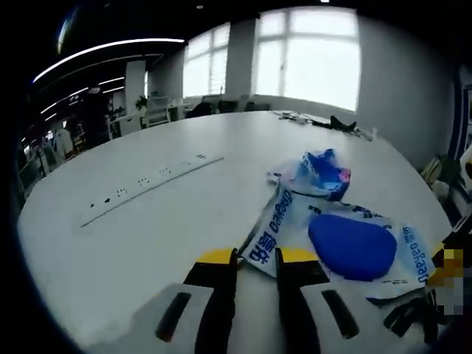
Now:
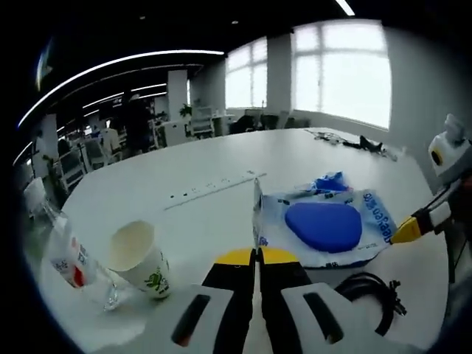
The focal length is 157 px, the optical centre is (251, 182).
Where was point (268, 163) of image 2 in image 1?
[226, 144]
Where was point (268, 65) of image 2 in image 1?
[229, 51]
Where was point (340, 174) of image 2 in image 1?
[330, 152]
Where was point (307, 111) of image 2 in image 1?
[269, 95]
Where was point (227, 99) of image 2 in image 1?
[184, 88]
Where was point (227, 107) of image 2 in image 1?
[184, 96]
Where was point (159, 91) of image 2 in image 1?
[117, 86]
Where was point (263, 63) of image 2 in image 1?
[224, 49]
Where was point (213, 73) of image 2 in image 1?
[172, 62]
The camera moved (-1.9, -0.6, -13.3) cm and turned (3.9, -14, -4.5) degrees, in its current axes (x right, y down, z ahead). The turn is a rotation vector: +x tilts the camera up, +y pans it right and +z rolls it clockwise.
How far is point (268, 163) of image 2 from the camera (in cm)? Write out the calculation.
In image 1: (226, 144)
Lens distortion: small
Corrected for the turn = (226, 144) rotated by (-3.9, 14, 4.5) degrees = (267, 155)
Shift in y = 155 - 163 = -8 px, too small to triangulate
Estimated depth ≈ 52.2 cm
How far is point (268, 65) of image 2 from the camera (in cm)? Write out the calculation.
In image 1: (229, 51)
Lens distortion: too large to triangulate
Estimated depth ≈ 254.9 cm
